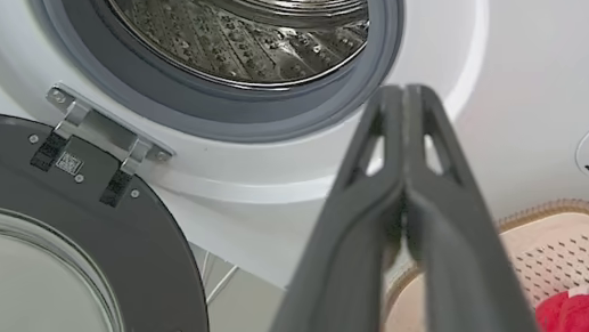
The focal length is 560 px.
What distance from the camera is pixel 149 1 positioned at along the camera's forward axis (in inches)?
33.34

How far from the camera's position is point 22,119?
619 mm

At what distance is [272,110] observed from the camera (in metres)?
0.652

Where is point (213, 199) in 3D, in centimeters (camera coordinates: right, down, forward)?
(-9.5, 3.7, 72.1)

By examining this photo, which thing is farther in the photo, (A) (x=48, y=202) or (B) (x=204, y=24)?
(B) (x=204, y=24)

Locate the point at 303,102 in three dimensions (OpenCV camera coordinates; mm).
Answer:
(9, -71, 626)

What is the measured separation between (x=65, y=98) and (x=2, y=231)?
149mm

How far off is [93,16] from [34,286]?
0.262 m

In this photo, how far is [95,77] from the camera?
618 millimetres

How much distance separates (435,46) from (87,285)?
0.408 metres

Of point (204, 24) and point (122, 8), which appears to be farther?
point (204, 24)

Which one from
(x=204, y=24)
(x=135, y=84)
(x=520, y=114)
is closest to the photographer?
(x=520, y=114)

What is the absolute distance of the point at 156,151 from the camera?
0.686m

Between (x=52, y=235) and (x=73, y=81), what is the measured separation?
0.157 meters

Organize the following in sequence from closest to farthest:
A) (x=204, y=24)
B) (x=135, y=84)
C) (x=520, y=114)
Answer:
1. (x=520, y=114)
2. (x=135, y=84)
3. (x=204, y=24)

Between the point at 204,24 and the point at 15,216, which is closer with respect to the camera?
the point at 15,216

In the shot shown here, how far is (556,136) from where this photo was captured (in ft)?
1.807

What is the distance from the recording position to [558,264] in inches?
22.90

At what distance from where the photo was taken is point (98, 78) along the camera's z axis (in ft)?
2.027

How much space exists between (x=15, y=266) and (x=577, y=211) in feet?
1.698

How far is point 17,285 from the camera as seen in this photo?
22.74 inches

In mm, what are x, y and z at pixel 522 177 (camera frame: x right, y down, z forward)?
(250, 15, 605)

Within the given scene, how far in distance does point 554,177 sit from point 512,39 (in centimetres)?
20.3
